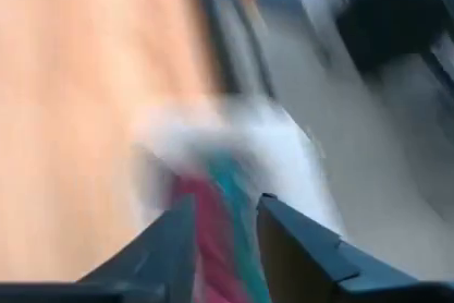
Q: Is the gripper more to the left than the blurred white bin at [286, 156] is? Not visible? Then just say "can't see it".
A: Yes
